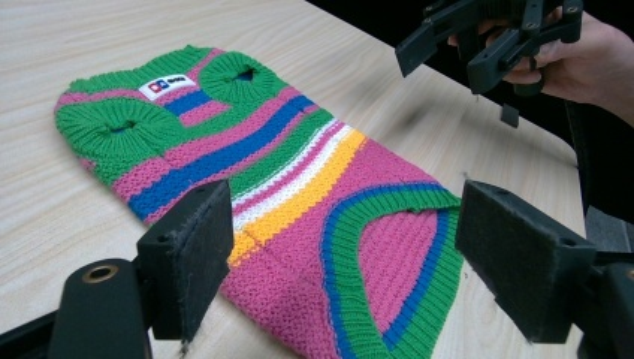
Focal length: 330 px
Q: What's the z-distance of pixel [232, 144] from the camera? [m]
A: 0.212 m.
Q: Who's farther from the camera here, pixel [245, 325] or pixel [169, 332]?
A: Pixel [245, 325].
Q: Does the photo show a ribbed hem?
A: Yes.
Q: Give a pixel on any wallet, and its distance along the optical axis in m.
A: No wallet visible.
